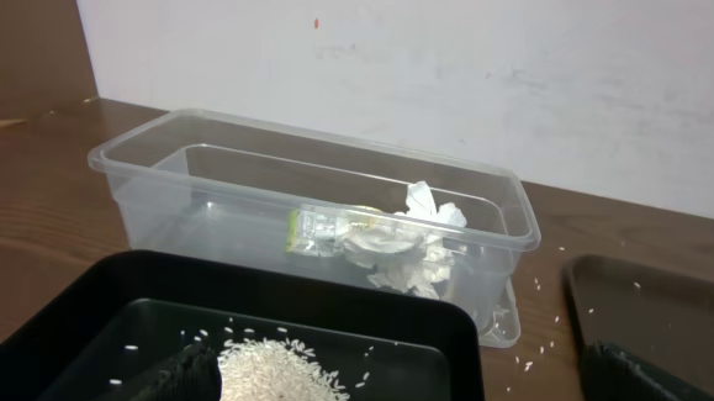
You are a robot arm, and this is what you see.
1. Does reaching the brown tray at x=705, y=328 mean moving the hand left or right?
right
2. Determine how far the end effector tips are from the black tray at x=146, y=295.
280 mm
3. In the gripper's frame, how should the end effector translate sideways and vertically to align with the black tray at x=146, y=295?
left 189 mm; down 110 mm
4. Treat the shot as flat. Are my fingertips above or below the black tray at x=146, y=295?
below
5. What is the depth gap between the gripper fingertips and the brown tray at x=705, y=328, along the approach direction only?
224 mm
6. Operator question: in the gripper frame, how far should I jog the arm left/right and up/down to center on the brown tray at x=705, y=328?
right 295 mm; down 185 mm
